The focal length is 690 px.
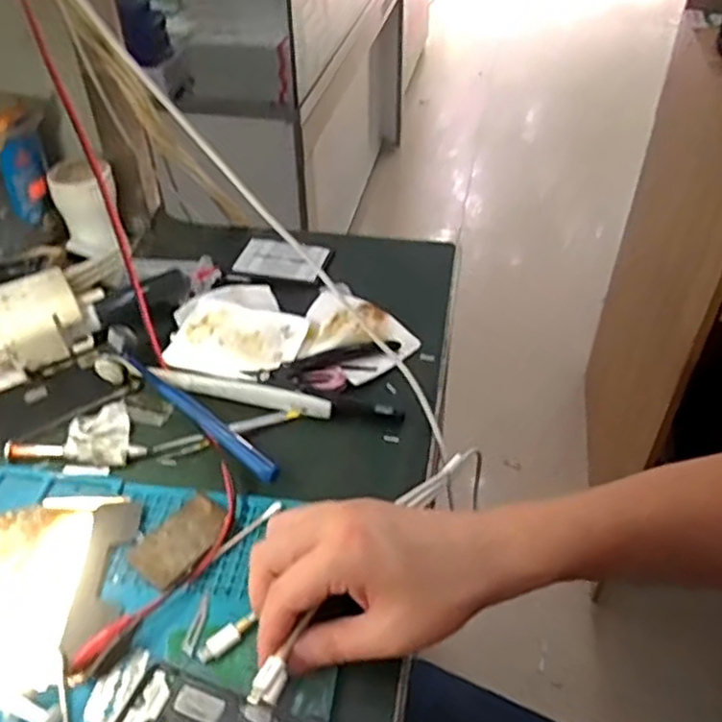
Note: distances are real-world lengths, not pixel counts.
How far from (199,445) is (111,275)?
222mm

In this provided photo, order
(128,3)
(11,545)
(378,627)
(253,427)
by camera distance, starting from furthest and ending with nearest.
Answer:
(128,3) > (253,427) > (11,545) > (378,627)

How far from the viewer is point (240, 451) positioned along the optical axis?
45.3 centimetres

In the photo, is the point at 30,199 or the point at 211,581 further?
the point at 30,199

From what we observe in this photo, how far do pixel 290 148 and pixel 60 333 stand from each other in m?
0.880

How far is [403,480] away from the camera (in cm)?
46.6

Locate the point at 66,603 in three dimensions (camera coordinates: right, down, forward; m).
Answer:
(-0.167, 0.137, 0.392)

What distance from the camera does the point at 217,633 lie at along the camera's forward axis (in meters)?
0.373

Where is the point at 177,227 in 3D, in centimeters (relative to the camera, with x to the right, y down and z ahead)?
(-18.7, -13.6, 70.4)

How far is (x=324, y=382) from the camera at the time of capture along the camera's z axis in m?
0.515

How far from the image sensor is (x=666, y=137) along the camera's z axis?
125.2 centimetres

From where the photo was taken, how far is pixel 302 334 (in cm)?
55.5

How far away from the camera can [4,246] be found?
65.6 centimetres

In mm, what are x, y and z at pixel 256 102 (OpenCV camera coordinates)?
(-191, -473, 1267)

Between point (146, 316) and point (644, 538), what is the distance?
0.393 meters

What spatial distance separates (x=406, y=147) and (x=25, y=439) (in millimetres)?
2455

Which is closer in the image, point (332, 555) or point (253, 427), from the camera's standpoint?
point (332, 555)

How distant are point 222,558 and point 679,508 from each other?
10.23 inches

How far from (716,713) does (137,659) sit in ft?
3.517

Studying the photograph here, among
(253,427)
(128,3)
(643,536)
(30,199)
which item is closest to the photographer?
(643,536)

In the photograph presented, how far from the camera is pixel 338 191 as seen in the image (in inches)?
96.36

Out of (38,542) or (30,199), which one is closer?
(38,542)

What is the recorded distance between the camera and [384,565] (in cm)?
33.3
